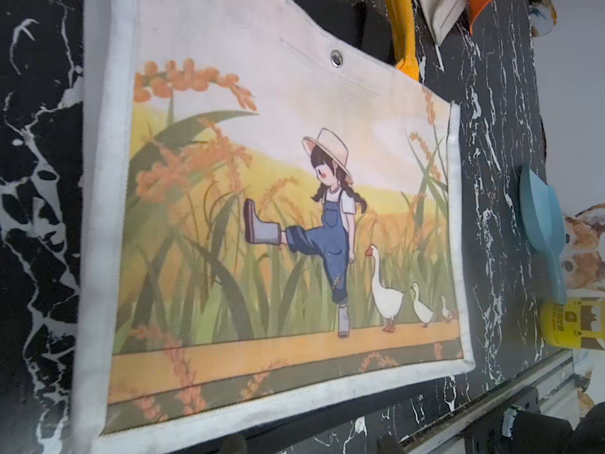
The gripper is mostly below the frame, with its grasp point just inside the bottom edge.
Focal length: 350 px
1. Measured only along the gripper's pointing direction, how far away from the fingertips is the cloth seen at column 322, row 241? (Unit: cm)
15.9 cm in the pointing direction.
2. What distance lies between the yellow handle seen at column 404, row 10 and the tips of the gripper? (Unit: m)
0.334 m in a straight line.
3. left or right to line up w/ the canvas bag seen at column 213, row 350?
It's left for the canvas bag seen at column 213, row 350.
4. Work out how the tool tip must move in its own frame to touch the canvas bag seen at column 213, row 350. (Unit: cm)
You'd move 5.3 cm left, 3.5 cm down and 8.0 cm forward.
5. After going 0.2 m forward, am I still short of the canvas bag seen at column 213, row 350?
No.
